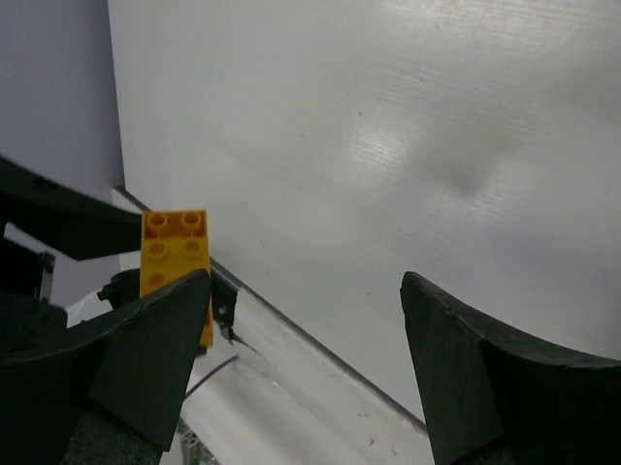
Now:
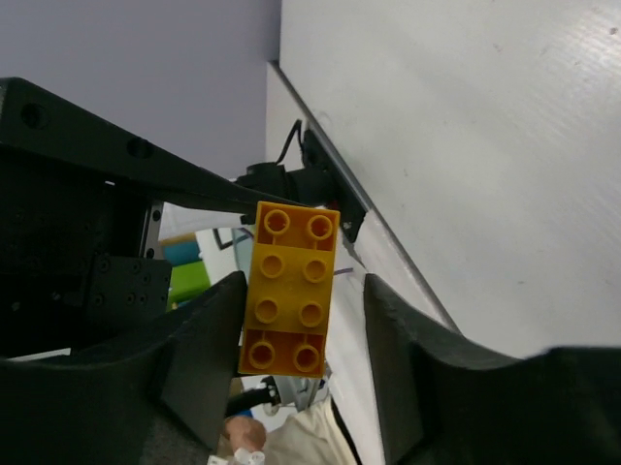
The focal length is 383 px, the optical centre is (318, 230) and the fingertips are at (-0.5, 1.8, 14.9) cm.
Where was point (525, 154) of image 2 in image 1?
[341, 199]
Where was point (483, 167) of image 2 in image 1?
[317, 216]
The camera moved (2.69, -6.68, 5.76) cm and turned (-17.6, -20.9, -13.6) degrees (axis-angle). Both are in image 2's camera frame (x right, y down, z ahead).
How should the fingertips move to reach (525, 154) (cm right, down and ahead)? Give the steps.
In image 1: (341, 199)
Lens distortion: small
With the camera's turn undone = (341, 199) rotated by (17.6, 20.9, 13.6) degrees = (523, 90)
Disparity in y = 90 − 154 = -64 px
Pixels from centre = 90 − 230 = -140 px
Depth = (focal length × move down − pixels from centre × move ahead) ÷ disparity = (383 × (-6.68) − (-140) × 5.76) ÷ (-64) = (-2558.44 − (-806.4)) ÷ (-64) = -1752.04 ÷ (-64) = 27.4 cm
Right of the camera ≈ 15.0 cm
Down from the camera ≈ -5.5 cm
From the fingertips = (right, down, depth) − fingertips = (15.0, -5.5, 27.4) − (-0.5, 1.8, 14.9) = (15.5, -7.3, 12.5) cm
Would the fingertips close on that exact spot? no
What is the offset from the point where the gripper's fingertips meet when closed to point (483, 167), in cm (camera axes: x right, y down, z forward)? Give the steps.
In image 1: (317, 216)
Lens distortion: small
With the camera's turn undone = (317, 216) rotated by (17.6, 20.9, 13.6) degrees = (487, 106)
Disparity in y = 106 − 167 = -61 px
Pixels from centre = 106 − 230 = -124 px
Depth = (focal length × move down − pixels from centre × move ahead) ÷ disparity = (383 × (-6.68) − (-124) × 5.76) ÷ (-61) = (-2558.44 − (-714.24)) ÷ (-61) = -1844.2 ÷ (-61) = 30.2 cm
Right of the camera ≈ 13.2 cm
Down from the camera ≈ -5.1 cm
From the fingertips = (right, down, depth) − fingertips = (13.2, -5.1, 30.2) − (-0.5, 1.8, 14.9) = (13.7, -6.9, 15.3) cm
Would the fingertips close on that exact spot? no
